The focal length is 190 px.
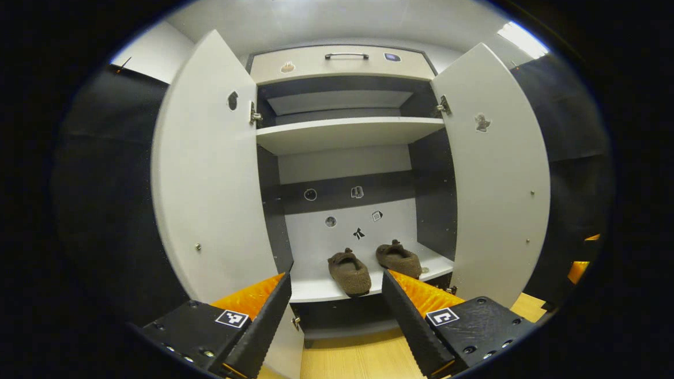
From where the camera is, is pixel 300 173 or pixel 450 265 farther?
pixel 300 173

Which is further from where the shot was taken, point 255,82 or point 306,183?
point 306,183

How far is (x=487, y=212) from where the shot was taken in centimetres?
28.5

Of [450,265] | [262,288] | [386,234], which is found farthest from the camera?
[386,234]

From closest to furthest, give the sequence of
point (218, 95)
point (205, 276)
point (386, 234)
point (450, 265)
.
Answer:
point (205, 276), point (218, 95), point (450, 265), point (386, 234)

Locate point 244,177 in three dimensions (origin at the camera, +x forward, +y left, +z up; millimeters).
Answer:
(290, 159, 25)

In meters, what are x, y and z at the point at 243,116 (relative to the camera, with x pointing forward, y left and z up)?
(0.292, 0.177, 0.159)

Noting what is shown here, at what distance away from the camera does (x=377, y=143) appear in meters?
0.613

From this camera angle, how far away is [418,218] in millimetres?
636

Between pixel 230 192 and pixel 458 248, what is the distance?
1.685 ft

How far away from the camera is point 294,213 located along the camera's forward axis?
0.624 metres

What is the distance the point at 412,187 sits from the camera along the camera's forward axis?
0.673 metres

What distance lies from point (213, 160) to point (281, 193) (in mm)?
435

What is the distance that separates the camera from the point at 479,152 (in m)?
0.297

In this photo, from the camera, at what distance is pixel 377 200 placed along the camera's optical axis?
657 mm

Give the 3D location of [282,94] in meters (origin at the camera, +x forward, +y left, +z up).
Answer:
(0.448, 0.157, 0.310)

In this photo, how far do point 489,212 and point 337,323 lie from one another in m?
0.546

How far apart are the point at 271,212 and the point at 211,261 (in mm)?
319

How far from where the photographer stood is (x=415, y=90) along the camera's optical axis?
470mm

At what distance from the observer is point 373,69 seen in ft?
1.230

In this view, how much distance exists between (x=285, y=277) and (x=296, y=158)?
21.57 inches

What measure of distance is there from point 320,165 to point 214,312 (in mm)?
606

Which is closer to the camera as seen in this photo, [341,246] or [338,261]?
[338,261]
